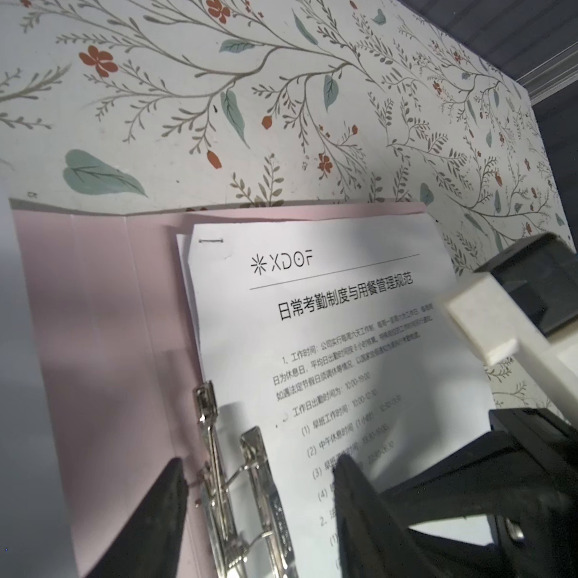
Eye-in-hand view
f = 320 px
How much does the wrist need to advance for the fingertips to be even with the pale pink folder? Round it.
6 centimetres.
what in-plane offset gets the end effector aligned with the pale pink folder in the wrist cam view
Round it.
Left: 6 centimetres, then up: 4 centimetres.
